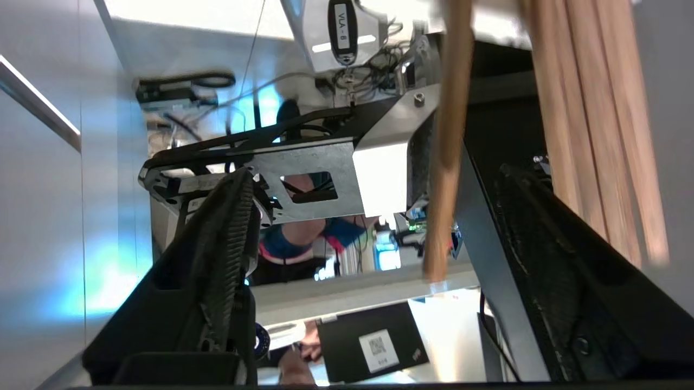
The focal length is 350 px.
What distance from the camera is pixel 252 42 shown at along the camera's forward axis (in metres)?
1.150

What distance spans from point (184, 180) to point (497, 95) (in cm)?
30.5

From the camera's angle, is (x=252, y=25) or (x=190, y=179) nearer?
(x=190, y=179)

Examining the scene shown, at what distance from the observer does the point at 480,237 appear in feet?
0.962

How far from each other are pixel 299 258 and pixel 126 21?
1.103 meters

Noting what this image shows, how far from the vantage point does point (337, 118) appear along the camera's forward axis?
32.7 centimetres

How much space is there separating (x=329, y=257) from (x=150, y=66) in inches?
43.21

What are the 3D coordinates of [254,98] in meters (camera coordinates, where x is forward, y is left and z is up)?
(1.509, 0.395, 0.430)

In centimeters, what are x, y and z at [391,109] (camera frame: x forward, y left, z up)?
(31.9, -4.0, 8.2)

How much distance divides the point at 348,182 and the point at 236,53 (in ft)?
3.403

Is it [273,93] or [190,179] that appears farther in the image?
[273,93]

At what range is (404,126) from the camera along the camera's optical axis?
1.014 feet

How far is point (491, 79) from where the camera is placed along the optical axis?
310mm

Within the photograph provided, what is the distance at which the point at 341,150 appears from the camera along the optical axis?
0.323m

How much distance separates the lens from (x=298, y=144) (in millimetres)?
320

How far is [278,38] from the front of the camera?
44.98 inches

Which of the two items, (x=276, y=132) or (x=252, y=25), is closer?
(x=276, y=132)
